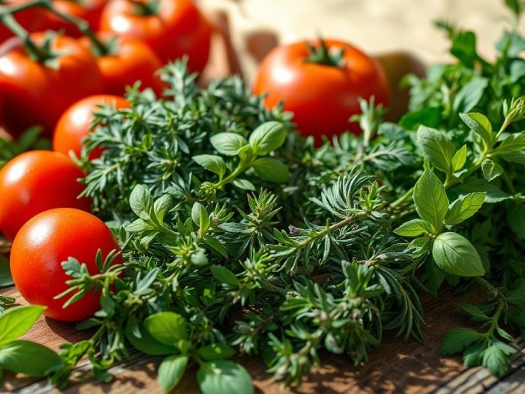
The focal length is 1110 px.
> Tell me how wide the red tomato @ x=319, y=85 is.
around 0.065 m
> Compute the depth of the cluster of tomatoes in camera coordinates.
around 0.550 m
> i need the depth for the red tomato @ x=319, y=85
around 0.534 m
